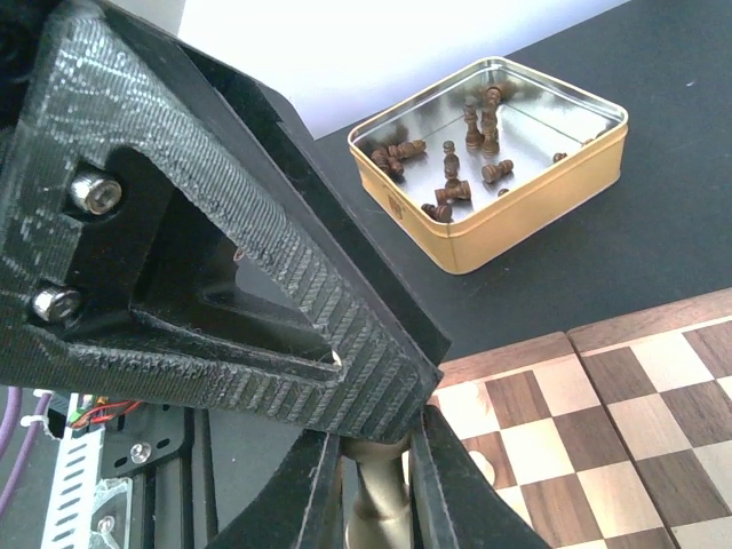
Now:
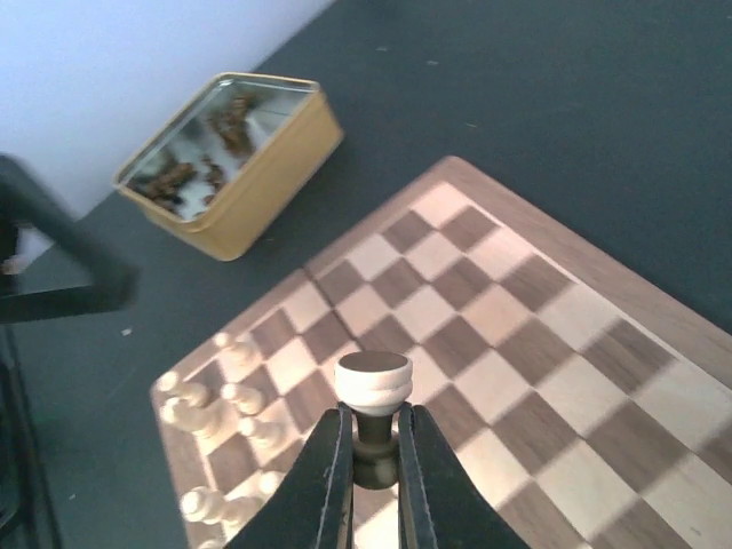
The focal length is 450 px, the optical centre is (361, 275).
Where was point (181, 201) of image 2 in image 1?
[402, 181]
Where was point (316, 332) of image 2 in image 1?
[577, 425]
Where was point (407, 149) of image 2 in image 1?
[712, 227]
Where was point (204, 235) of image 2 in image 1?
[445, 241]
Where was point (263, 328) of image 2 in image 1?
[503, 386]
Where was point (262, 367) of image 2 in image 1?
[497, 435]
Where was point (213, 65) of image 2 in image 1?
[460, 37]
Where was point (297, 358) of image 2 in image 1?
[547, 446]
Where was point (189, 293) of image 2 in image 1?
hidden
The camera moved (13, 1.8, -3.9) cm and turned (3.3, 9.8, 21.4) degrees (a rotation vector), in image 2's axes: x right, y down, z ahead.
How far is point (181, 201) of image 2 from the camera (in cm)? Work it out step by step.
Same point in image 1: (402, 181)
Lens distortion: small
Corrected for the turn = (402, 181) rotated by (-3.3, -9.8, -21.4) degrees = (294, 213)
Shift in x = 294 - 181 = 113 px
Pixels from centre = 294 - 361 = -67 px
Depth = (focal length · move right - pixels from centre · move ahead) / shift = (450 · 13 - (-67) · (-3.9)) / 113 = (5850 - 261.3) / 113 = 5588.7 / 113 = 49.5 cm
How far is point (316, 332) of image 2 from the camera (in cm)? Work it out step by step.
Same point in image 1: (577, 425)
Lens distortion: small
Corrected for the turn = (577, 425) rotated by (-3.3, -9.8, -21.4) degrees = (534, 371)
Shift in x = 534 - 316 = 218 px
Pixels from centre = 534 - 361 = 173 px
Depth = (focal length · move right - pixels from centre · move ahead) / shift = (450 · 13 - 173 · (-3.9)) / 218 = (5850 - (-674.7)) / 218 = 6524.7 / 218 = 29.9 cm
